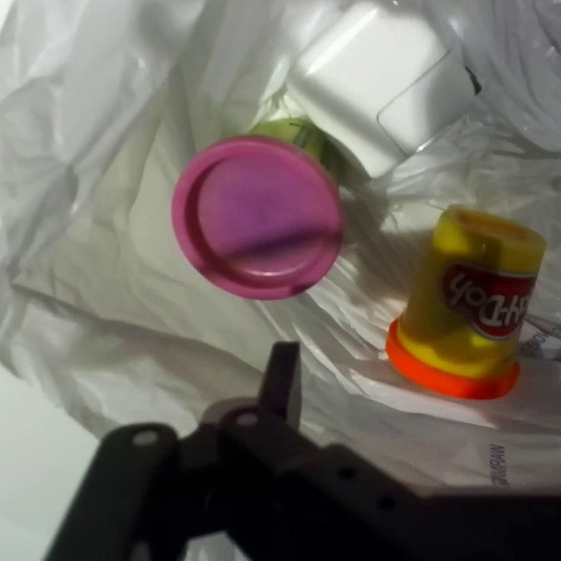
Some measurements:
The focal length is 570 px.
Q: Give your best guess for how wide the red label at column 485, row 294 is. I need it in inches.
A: approx. 1.0in
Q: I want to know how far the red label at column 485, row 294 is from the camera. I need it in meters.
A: approx. 0.174m
